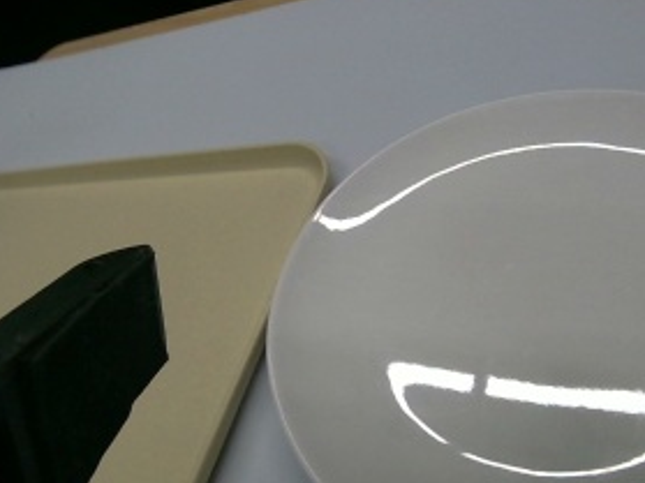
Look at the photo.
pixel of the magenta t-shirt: No magenta t-shirt in view
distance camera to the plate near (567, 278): 0.177m
